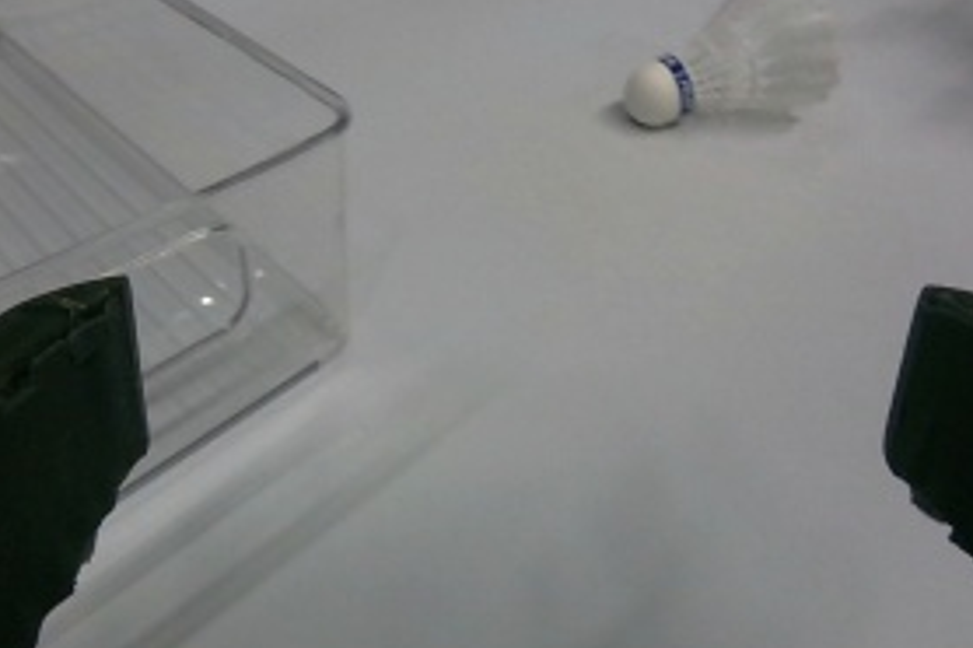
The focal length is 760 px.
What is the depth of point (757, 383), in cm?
22.6
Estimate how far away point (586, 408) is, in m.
0.215
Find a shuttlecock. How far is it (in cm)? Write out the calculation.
Location: (736, 61)
Endpoints: (705, 27), (776, 114)
Apparent span = √((776 − 705)² + (114 − 27)²) = 112 px
Real span ≈ 4.9 cm
Distance = focal length × real span ÷ apparent span = 760 × 4.9 ÷ 112 = 33.3 cm
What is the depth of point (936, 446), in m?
0.081
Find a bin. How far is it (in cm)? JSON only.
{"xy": [54, 190], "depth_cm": 26.5}
